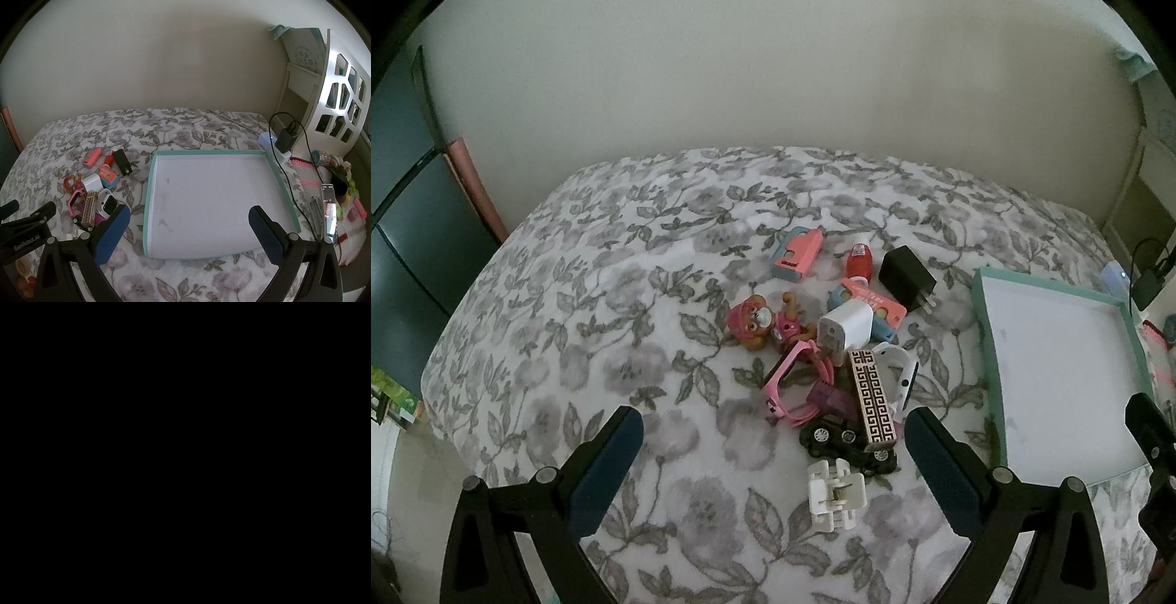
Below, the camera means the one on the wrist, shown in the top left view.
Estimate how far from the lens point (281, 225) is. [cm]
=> 22.9cm
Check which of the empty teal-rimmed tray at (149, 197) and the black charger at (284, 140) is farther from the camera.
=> the black charger
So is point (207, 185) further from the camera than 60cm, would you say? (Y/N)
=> N
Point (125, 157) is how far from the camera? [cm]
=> 30.3cm
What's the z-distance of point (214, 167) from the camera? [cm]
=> 33.1cm
